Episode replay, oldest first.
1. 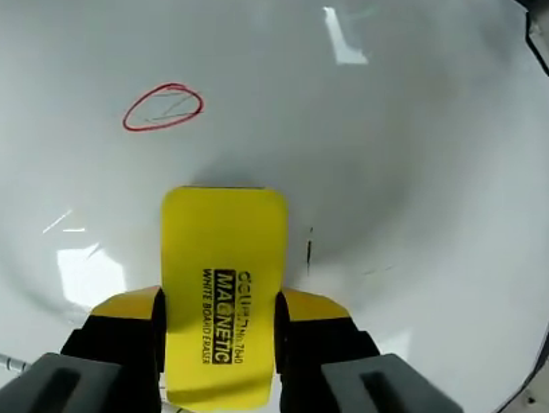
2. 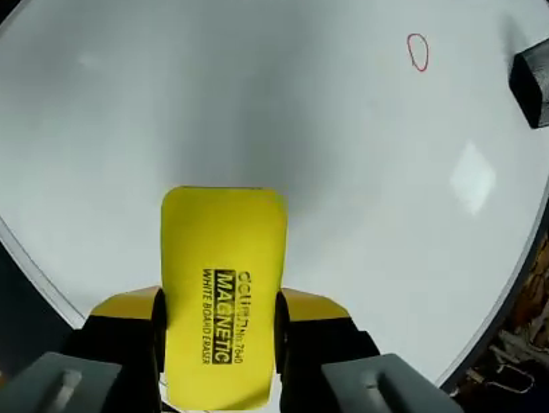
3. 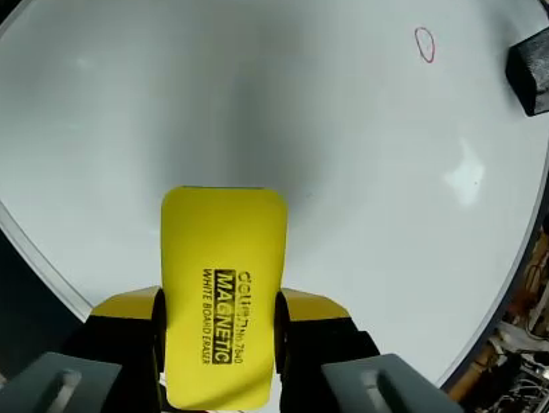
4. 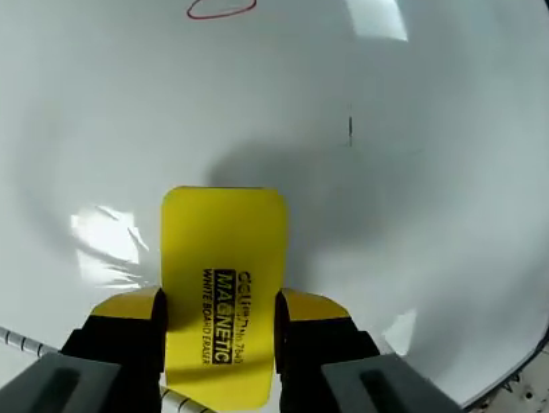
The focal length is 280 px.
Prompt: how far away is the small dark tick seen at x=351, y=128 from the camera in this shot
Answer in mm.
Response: 163 millimeters.

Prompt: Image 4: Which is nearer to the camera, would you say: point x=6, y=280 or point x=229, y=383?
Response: Point x=229, y=383.

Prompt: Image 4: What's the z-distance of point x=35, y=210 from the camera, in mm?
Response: 139 millimeters.

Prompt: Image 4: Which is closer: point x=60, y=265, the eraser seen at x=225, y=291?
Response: The eraser seen at x=225, y=291.

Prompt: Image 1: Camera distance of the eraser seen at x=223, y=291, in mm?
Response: 102 millimeters.

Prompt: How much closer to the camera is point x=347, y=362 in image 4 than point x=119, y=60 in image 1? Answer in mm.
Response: 55 millimeters.

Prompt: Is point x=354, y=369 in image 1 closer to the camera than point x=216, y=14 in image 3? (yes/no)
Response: Yes.

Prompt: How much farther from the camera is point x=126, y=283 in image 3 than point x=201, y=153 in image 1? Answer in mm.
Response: 29 millimeters.

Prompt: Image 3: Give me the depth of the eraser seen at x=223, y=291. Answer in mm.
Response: 105 millimeters.

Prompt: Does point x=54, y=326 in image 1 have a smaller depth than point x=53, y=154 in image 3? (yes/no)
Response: Yes.

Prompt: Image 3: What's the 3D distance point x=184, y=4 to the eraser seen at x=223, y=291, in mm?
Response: 195 millimeters.

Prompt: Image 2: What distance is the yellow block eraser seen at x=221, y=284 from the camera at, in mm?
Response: 102 millimeters.

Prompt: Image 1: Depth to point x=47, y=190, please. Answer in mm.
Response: 123 millimeters.

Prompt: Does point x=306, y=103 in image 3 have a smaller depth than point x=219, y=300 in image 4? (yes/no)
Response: No.

